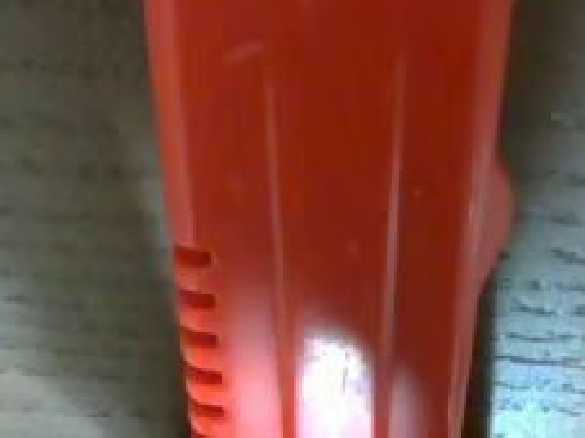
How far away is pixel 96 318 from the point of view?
0.264 feet

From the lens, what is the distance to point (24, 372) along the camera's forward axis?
0.085m

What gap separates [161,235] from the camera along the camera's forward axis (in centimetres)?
7.5

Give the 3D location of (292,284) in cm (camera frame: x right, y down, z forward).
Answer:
(0.0, 0.5, 6.2)

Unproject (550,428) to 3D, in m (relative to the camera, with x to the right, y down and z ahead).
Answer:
(0.028, 0.022, 0.089)

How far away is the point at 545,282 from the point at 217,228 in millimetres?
34

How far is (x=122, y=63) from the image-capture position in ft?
0.213

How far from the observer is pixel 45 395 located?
3.43 inches

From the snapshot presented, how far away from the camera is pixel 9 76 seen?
66 millimetres

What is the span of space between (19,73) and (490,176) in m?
0.037

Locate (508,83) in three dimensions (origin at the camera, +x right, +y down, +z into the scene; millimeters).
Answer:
(17, -11, 65)

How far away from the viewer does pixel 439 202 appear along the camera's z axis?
0.059 meters

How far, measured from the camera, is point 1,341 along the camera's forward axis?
0.083 meters

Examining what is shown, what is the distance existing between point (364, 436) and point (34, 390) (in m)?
0.037

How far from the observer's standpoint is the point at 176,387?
0.283ft

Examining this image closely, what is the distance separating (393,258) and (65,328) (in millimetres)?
36
